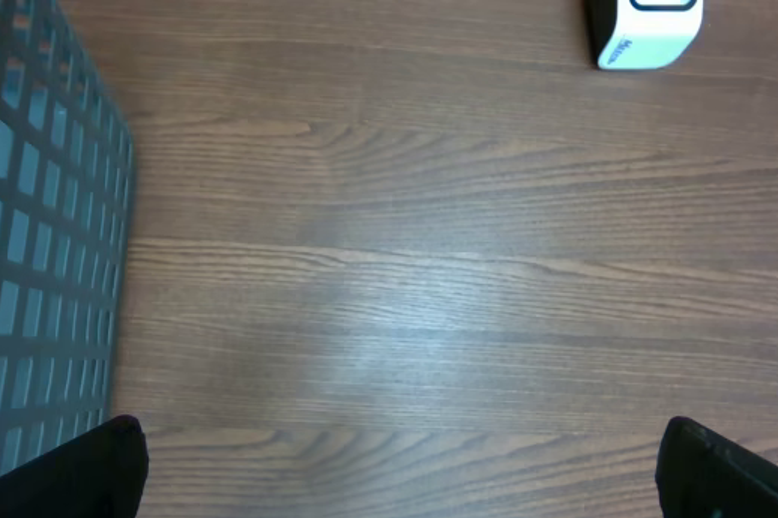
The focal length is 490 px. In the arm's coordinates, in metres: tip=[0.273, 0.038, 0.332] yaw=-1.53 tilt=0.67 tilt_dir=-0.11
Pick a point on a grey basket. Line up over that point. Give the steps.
Grey basket: at (23, 171)
Going straight down, the gripper lands at: (347, 390)
Gap right in the picture ≈ -0.174 m
Gap up in the picture ≈ 0.112 m
Picture right, in the arm's axes = (cos(yaw), sin(yaw)) = (cos(-1.53), sin(-1.53)) = (0.041, -0.999)
Picture up, in the arm's axes = (-sin(yaw), cos(yaw)) = (0.999, 0.041)
Move = gap right × picture right + gap up × picture up = -0.174 × (0.041, -0.999) + 0.112 × (0.999, 0.041) = (0.105, 0.178) m
Goal = tip + move = (0.273, 0.038) + (0.105, 0.178) = (0.378, 0.216) m
Distance to move = √(0.105² + 0.178²) = 0.207 m
Lined up before moving (within 0.02 m)? 0.207 ≥ 0.02, so no
